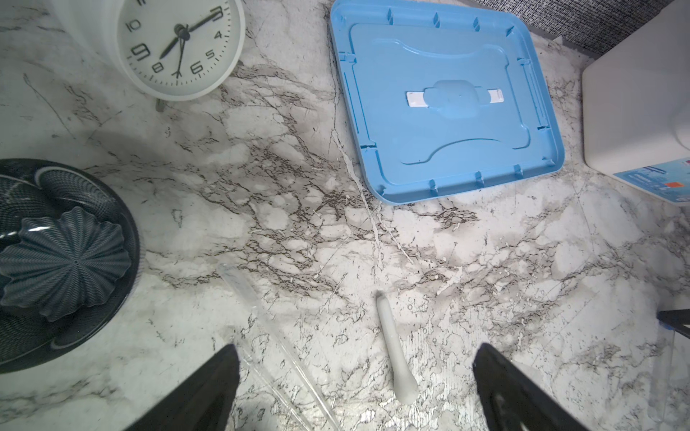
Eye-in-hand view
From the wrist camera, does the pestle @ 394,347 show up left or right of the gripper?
The lateral correction needed for the pestle @ 394,347 is to the right.
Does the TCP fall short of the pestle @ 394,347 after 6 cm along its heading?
yep
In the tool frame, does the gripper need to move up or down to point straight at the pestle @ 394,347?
In the gripper's own frame, pointing straight at the pestle @ 394,347 requires the gripper to move down.
